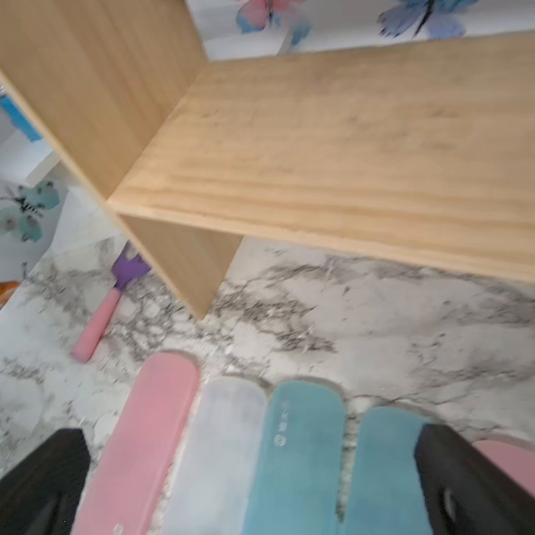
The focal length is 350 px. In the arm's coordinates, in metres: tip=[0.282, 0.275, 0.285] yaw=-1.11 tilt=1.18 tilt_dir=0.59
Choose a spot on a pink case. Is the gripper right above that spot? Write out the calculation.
Pink case: pixel (125, 486)
Spot straight below the gripper: (339, 532)
Gap right in the image: about -0.220 m
Gap up in the image: about 0.039 m
Image right, in the arm's axes = (cos(yaw), sin(yaw)) = (cos(-1.11), sin(-1.11)) = (0.445, -0.896)
Image up, in the arm's axes = (-sin(yaw), cos(yaw)) = (0.896, 0.445)
Move = gap right * image right + gap up * image up = -0.220 * (0.445, -0.896) + 0.039 * (0.896, 0.445) = (-0.063, 0.214) m
New position = tip + move = (0.282, 0.275) + (-0.063, 0.214) = (0.219, 0.489) m
Length of the move = sqrt((-0.063)^2 + 0.214^2) = 0.223 m
Lined up (within 0.02 m)? 0.223 >= 0.02, so no
